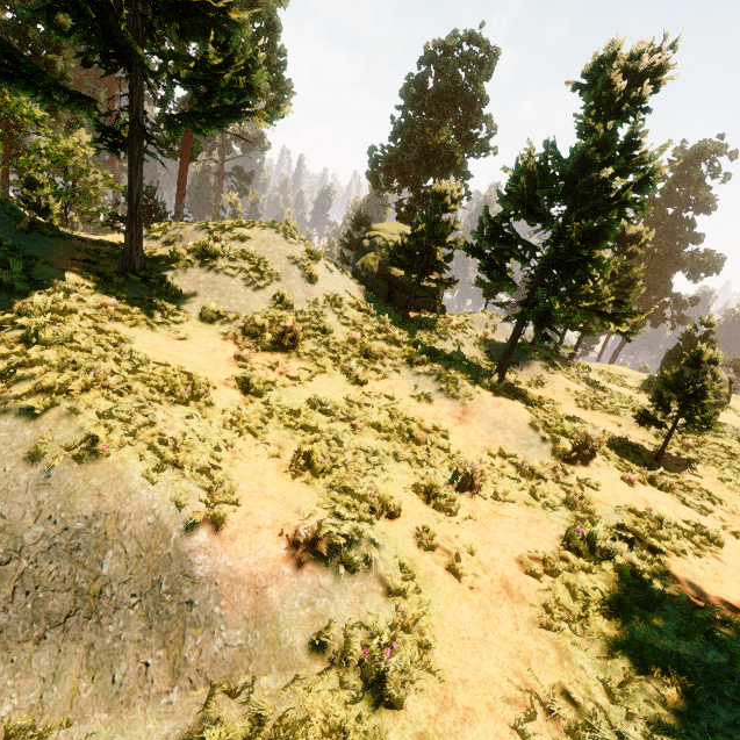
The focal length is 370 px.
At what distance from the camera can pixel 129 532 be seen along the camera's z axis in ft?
13.2

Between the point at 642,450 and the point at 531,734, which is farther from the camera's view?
the point at 642,450

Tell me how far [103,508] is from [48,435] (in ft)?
5.00

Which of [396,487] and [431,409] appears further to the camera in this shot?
[431,409]

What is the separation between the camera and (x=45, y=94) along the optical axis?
8.96 m

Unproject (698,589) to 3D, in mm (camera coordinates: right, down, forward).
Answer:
(4603, 3076, 5211)

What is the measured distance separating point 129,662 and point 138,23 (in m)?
12.2

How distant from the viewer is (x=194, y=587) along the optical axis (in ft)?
12.5

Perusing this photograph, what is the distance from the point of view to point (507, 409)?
32.1 feet

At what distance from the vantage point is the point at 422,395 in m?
10.4

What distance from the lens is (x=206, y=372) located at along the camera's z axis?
27.5ft

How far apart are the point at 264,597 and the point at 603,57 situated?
605 inches

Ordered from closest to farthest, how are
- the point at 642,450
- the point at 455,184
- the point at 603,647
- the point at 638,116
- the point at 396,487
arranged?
the point at 603,647
the point at 396,487
the point at 638,116
the point at 642,450
the point at 455,184

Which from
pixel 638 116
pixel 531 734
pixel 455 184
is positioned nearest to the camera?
pixel 531 734

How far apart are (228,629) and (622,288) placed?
105 ft

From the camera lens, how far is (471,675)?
397cm

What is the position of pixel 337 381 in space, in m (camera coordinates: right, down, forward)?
(-0.87, 0.31, 9.88)

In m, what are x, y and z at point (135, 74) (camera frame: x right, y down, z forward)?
(-5.52, -6.94, 8.74)

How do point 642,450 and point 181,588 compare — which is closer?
point 181,588

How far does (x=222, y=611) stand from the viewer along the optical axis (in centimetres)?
382

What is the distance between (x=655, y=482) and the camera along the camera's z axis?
916cm

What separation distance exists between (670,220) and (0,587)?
7534 cm

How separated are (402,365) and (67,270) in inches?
362
